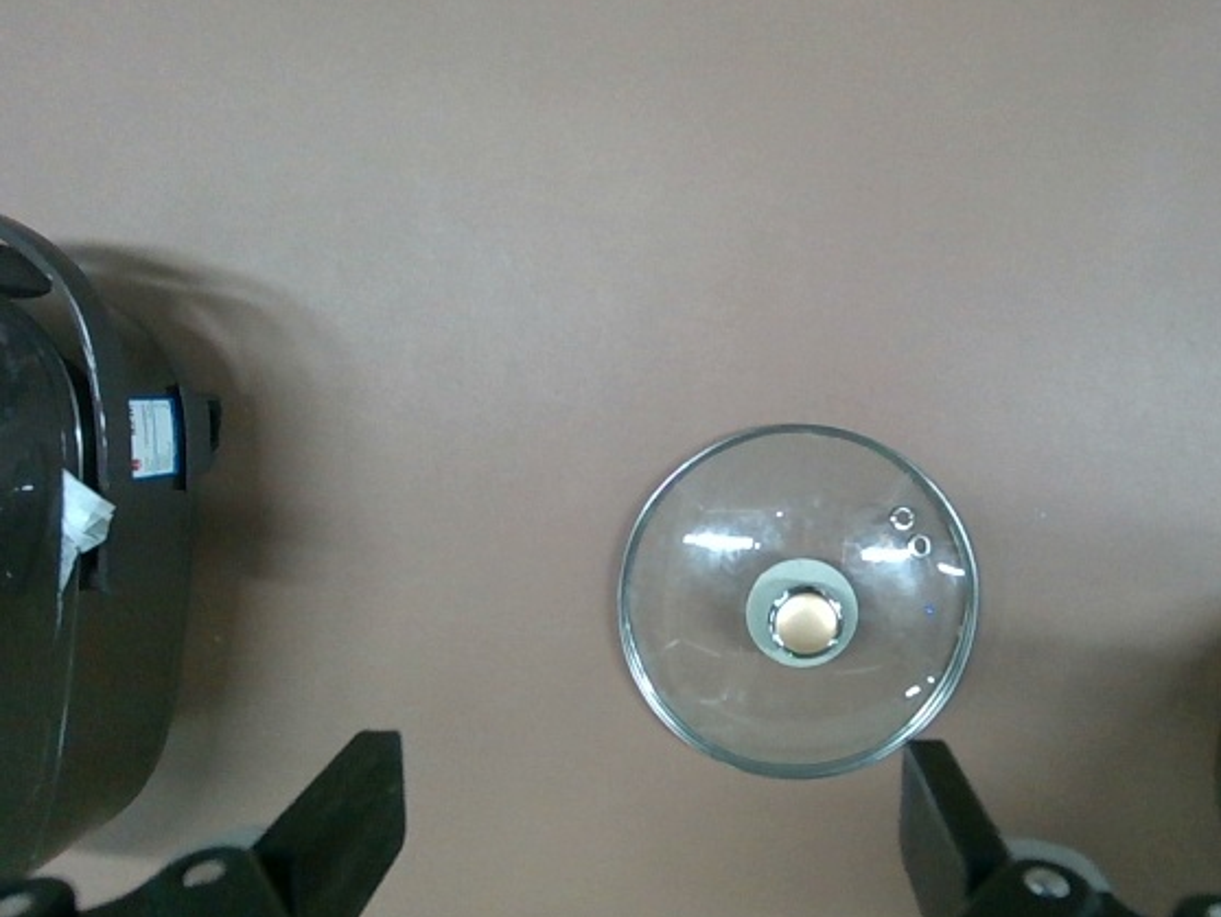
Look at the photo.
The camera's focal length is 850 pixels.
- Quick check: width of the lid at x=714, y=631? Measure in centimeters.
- It's about 24.2 cm across.
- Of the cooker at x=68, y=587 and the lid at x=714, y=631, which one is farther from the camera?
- the lid
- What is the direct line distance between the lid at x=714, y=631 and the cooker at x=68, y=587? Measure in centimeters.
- About 36.5 cm.
